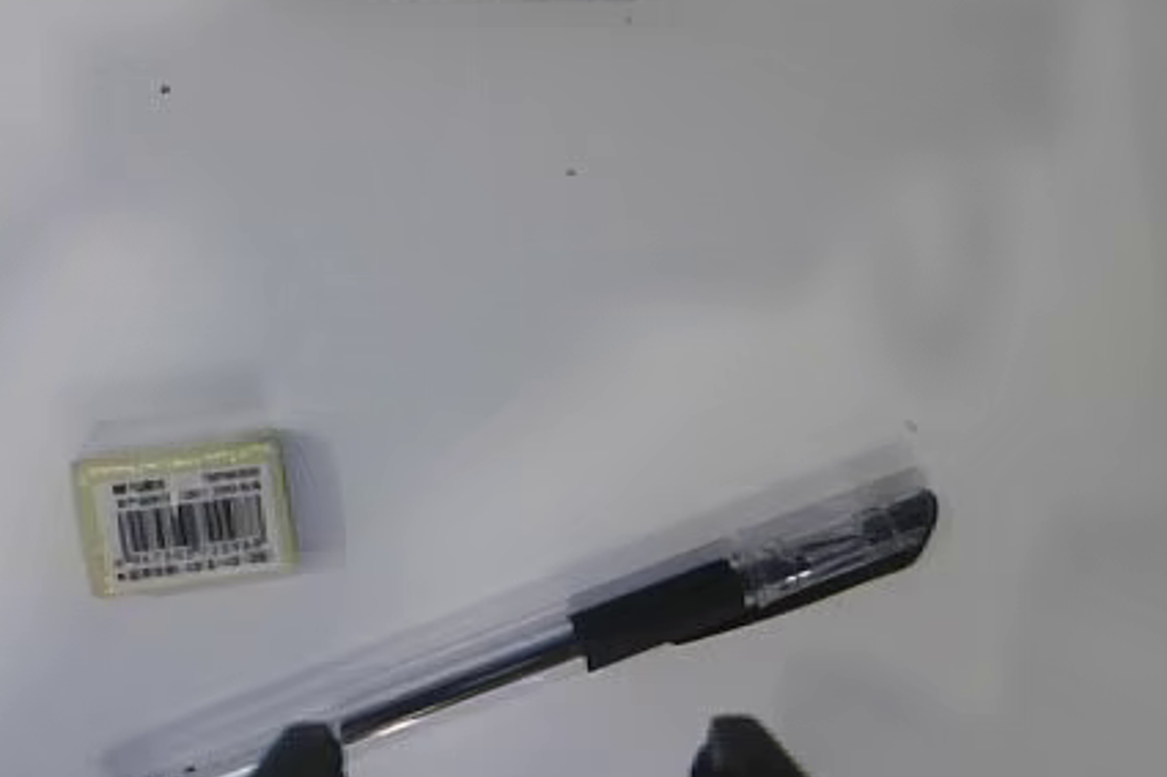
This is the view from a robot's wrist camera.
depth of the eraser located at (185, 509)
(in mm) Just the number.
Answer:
212
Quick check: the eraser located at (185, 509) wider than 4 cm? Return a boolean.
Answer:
false
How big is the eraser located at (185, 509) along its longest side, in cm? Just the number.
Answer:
3.2
